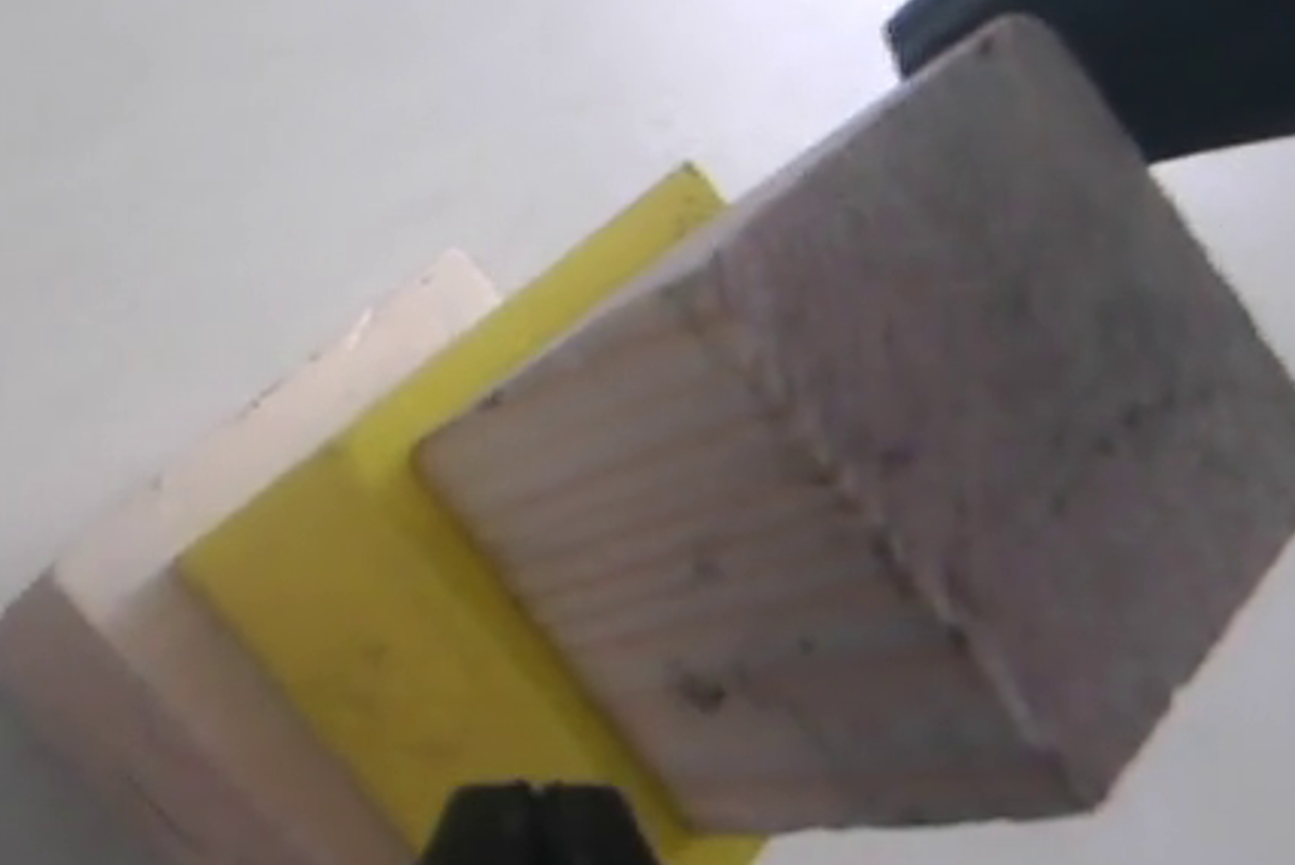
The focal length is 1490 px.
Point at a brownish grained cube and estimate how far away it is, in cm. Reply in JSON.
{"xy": [887, 508], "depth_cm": 10.6}
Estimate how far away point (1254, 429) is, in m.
0.124
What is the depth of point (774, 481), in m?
0.109
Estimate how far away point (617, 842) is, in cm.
10.4
